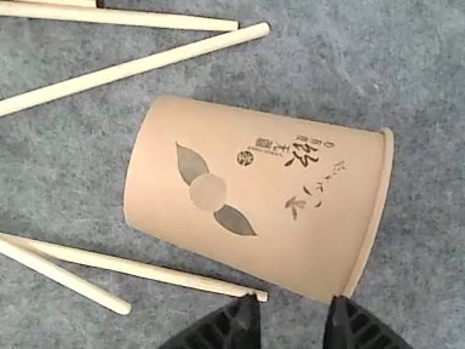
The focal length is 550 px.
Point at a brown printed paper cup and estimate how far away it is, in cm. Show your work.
Position in the image: (273, 196)
Edges: (128, 177), (379, 219)
Size in the image = √((379 - 128)² + (219 - 177)²) = 254 px
Physical size ≈ 8.9 cm
Depth = focal length · physical size / size in the image = 550 · 8.9 / 254 = 19.3 cm
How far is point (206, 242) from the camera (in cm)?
19.5
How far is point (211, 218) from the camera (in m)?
0.188
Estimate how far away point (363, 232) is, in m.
0.175
